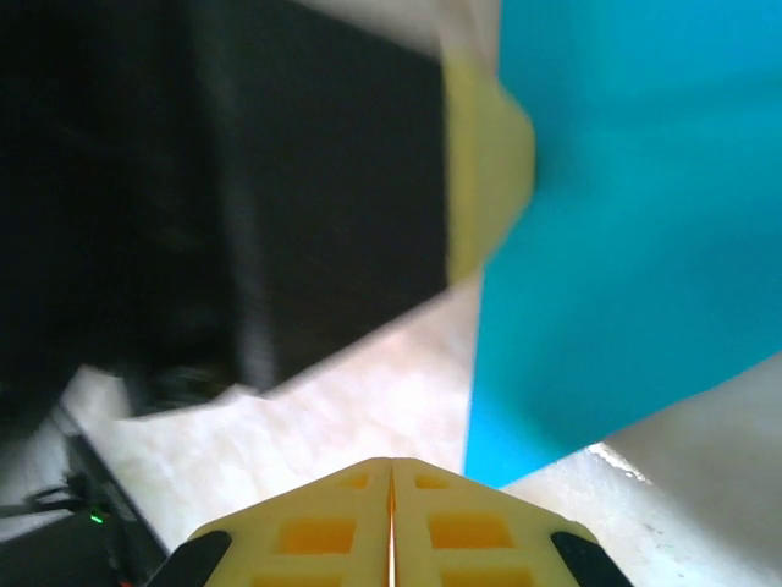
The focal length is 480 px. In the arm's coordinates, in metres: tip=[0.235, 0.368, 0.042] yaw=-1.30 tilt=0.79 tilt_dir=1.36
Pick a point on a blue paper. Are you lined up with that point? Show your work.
Blue paper: pixel (633, 284)
Spot straight below the gripper: (490, 427)
Offset right in the image: about 0.032 m
Offset up in the image: about 0.038 m
Image right, in the arm's axes = (cos(yaw), sin(yaw)) = (cos(-1.30), sin(-1.30)) = (0.267, -0.964)
Image up, in the arm's axes = (-sin(yaw), cos(yaw)) = (0.964, 0.267)
Move = offset right * image right + offset up * image up = 0.032 * (0.267, -0.964) + 0.038 * (0.964, 0.267) = (0.045, -0.021) m
New position = tip + move = (0.235, 0.368) + (0.045, -0.021) = (0.280, 0.347) m
Distance to move = sqrt(0.045^2 + (-0.021)^2) = 0.050 m
Lined up (within 0.02 m)? 0.050 >= 0.02, so no
